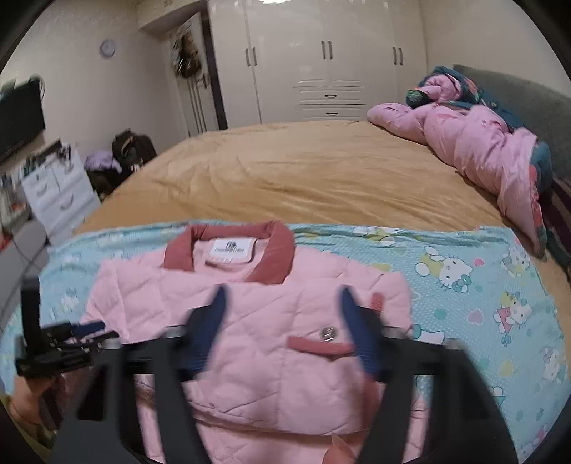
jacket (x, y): (257, 321)
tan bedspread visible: true
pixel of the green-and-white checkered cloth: not in the image
